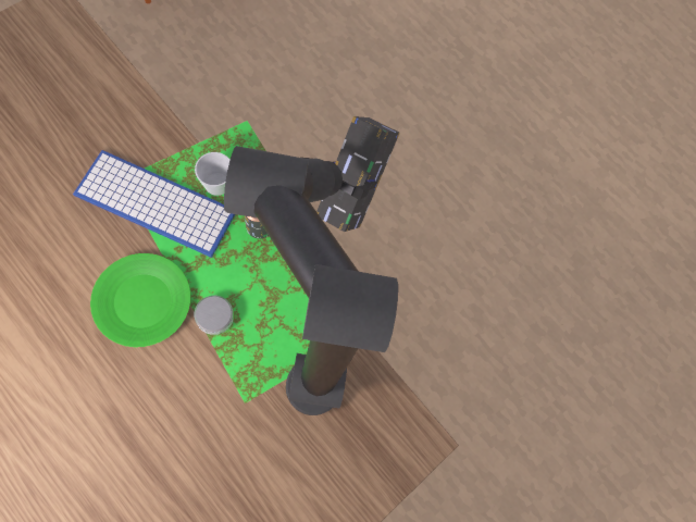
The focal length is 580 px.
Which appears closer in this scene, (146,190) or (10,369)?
(10,369)

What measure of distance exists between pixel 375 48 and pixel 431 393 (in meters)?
1.55

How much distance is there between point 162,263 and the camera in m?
1.34

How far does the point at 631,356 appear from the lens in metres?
2.36

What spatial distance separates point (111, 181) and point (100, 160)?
0.06m

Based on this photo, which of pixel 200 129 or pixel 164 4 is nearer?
pixel 200 129

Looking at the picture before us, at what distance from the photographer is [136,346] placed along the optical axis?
1272 mm

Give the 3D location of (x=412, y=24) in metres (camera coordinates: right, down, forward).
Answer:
(0.303, -1.109, 2.730)

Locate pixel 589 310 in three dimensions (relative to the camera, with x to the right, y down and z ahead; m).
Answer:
(0.998, 0.204, 2.402)

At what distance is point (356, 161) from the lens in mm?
1056

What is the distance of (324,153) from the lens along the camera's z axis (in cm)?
247.4

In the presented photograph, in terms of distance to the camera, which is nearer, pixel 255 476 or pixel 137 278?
pixel 255 476

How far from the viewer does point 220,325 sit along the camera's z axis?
1292mm

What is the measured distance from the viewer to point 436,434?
1312 millimetres

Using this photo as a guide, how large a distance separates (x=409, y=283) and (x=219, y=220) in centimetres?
112.4

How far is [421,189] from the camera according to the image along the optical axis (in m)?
2.48

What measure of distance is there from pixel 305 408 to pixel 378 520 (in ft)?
0.93
